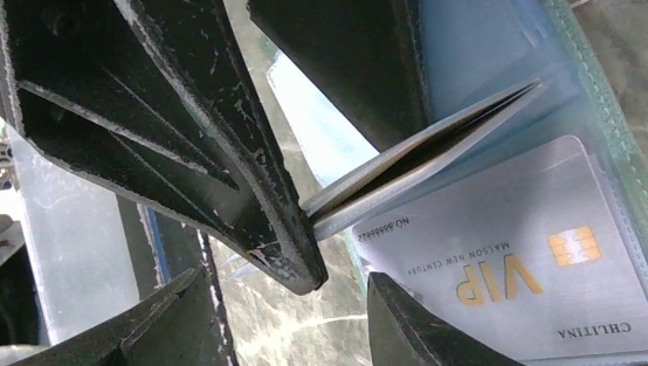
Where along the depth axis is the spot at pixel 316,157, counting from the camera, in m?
approximately 0.208 meters
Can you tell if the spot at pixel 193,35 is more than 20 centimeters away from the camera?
nope
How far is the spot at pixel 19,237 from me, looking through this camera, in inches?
approximately 38.1 inches
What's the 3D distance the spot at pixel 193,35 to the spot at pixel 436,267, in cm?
approximately 11.0 centimeters
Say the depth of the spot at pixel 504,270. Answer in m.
approximately 0.145 meters
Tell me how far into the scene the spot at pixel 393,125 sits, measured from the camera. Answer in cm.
approximately 15.4 centimeters
